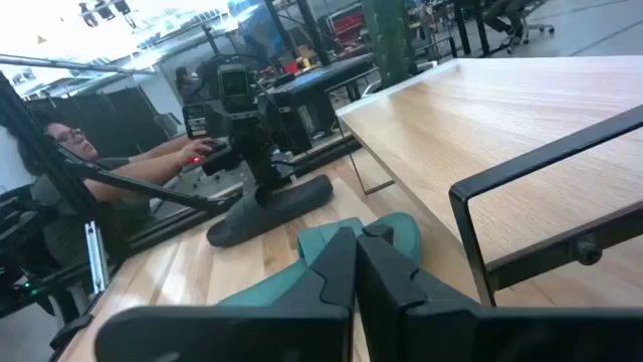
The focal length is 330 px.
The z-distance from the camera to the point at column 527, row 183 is 15.4 centimeters.
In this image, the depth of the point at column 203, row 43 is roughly 347.8 centimeters.
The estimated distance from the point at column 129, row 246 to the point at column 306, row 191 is 44.7 centimeters.
